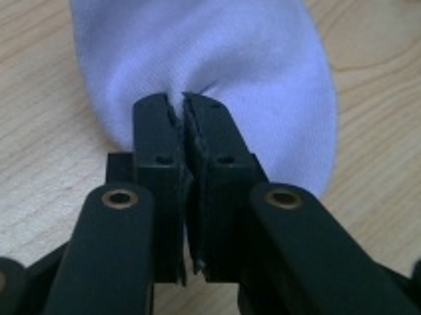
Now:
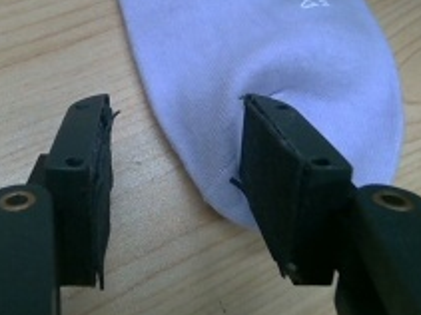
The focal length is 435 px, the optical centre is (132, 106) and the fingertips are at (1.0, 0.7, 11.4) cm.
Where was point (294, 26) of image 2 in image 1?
[226, 8]
